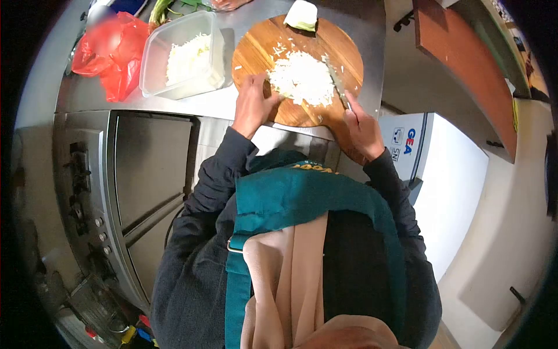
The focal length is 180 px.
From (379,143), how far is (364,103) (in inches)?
6.34

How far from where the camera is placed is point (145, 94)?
0.280 m

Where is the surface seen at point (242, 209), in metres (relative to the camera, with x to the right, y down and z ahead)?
(-0.053, 0.043, 0.216)

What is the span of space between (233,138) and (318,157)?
0.985 metres

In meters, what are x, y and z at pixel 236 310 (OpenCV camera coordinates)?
(-0.045, 0.123, 0.123)

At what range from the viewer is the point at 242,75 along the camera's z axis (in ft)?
1.178

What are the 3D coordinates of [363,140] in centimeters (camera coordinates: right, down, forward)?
(14.5, -6.3, 30.5)

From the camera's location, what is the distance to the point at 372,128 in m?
0.296

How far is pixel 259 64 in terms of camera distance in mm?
355

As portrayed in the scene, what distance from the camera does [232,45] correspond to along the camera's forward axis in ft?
1.190

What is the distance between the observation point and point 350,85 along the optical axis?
372 mm

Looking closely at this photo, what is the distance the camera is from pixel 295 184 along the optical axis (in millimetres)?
237

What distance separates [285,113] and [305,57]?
0.148 metres

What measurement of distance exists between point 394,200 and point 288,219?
9.28 inches

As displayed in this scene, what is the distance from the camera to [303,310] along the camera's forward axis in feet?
0.362

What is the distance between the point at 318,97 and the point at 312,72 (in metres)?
0.063

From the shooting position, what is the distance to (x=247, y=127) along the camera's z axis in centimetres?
29.8
